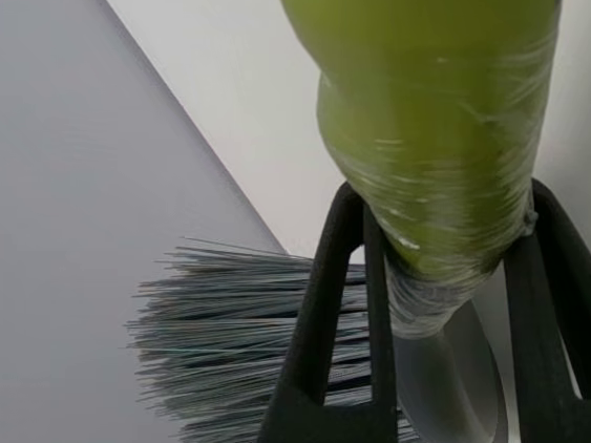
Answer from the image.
In the comparison between the point at (x=573, y=199) and the point at (x=386, y=439), the closer to the camera is the point at (x=386, y=439).
Of the point at (x=300, y=99) and the point at (x=9, y=41), nearest the camera position is the point at (x=300, y=99).
Relative to the camera, the point at (x=587, y=41) sits at a depth of 5.8 inches.
Looking through the camera, the point at (x=249, y=23) is about 9.7 inches away.
The point at (x=156, y=47) lies at roughly 12.3 inches from the camera.
